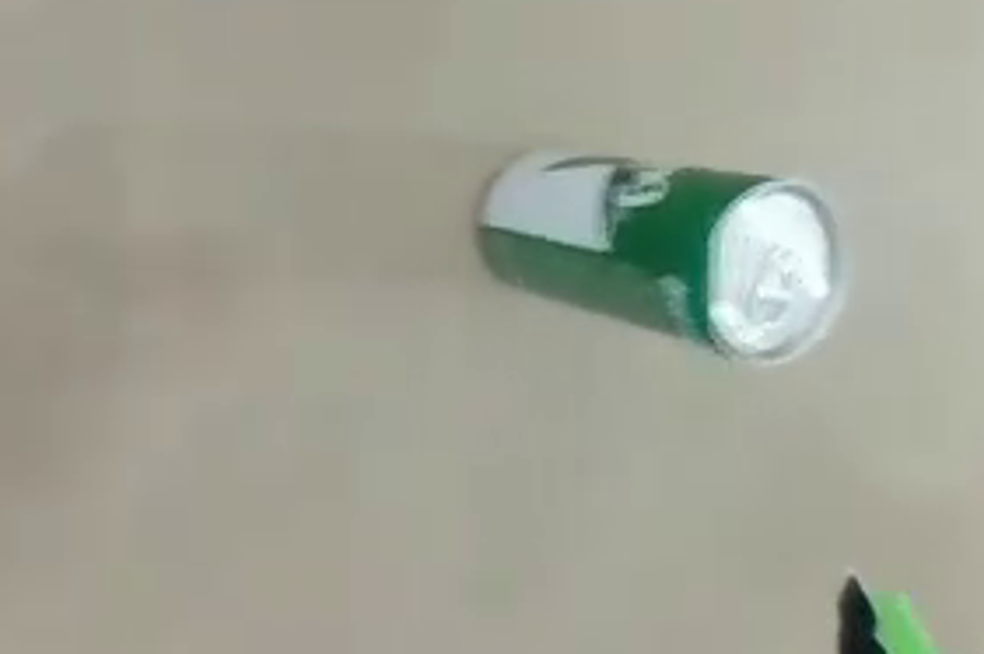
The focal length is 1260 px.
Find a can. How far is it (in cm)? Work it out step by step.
Pixel: (723, 260)
Edges: (651, 326), (673, 170)
Apparent size = sqrt((673 - 651)^2 + (326 - 170)^2) = 158 px
Real size: about 4.6 cm
Depth = focal length * real size / apparent size = 1260 * 4.6 / 158 = 36.7 cm
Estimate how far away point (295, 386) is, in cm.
43.0
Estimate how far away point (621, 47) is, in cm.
45.8
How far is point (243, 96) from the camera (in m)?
0.399
